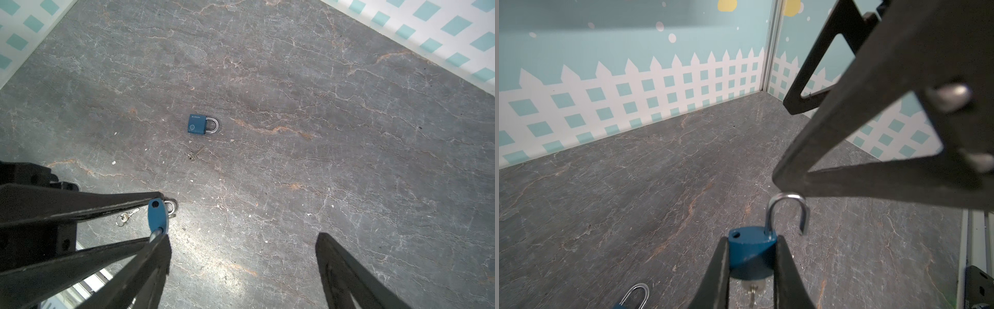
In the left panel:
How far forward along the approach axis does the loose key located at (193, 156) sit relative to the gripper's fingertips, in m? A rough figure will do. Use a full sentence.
The forward distance from the fingertips along the gripper's axis to the loose key located at (193, 156) is 0.25 meters.
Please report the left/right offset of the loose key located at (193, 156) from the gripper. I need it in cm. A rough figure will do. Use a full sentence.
The lateral shift required before the jaws line up with the loose key located at (193, 156) is 10 centimeters to the left.
